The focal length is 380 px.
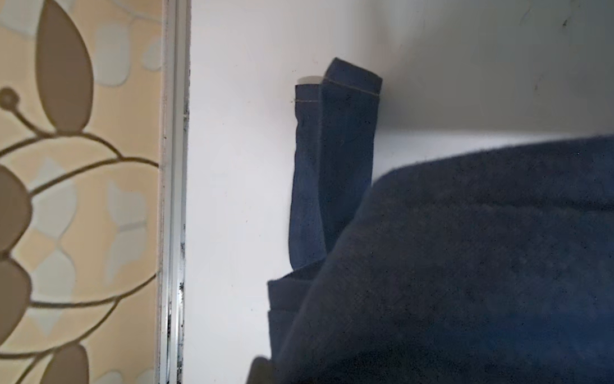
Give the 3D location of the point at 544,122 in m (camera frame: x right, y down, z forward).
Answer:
(0.163, -0.046, 0.271)

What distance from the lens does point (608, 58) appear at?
25.6 cm

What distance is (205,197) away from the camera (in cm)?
37.4

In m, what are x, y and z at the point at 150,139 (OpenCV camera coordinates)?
(-0.186, -0.058, 0.428)

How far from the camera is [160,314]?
1.536ft

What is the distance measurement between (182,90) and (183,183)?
0.096m

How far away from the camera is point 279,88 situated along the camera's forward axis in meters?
0.337

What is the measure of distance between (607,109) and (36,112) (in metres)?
0.427

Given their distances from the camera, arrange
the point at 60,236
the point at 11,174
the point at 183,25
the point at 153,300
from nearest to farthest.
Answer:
1. the point at 11,174
2. the point at 60,236
3. the point at 183,25
4. the point at 153,300

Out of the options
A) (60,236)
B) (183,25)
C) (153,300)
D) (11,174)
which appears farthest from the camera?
(153,300)

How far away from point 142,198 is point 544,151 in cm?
41.7

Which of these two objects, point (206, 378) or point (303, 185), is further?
point (206, 378)

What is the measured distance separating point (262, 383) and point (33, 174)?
0.316 metres

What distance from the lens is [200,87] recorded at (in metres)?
0.365

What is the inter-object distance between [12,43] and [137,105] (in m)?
0.139

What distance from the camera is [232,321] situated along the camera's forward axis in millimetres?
374

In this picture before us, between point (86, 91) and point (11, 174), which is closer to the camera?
point (11, 174)

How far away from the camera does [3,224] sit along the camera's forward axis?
0.284 m

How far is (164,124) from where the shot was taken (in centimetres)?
44.1

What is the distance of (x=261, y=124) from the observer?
0.346m

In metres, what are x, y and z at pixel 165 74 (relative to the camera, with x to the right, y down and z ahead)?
(-0.171, -0.132, 0.434)

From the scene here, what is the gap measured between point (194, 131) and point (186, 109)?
2.7 cm
